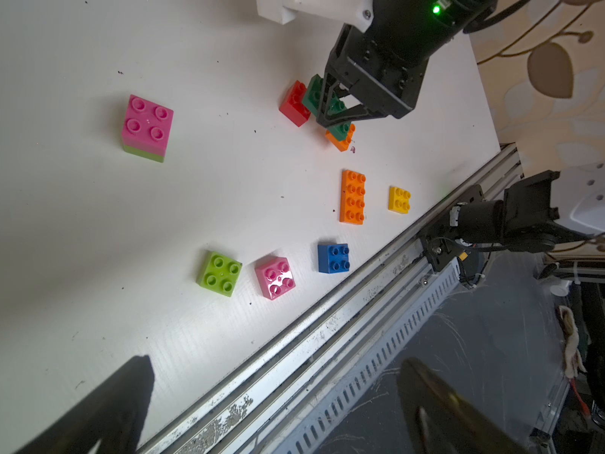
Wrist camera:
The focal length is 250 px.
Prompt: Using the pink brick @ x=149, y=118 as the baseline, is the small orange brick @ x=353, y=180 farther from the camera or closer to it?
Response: farther

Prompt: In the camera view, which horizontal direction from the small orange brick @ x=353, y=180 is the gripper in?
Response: left

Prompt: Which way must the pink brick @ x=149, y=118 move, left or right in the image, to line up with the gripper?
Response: right

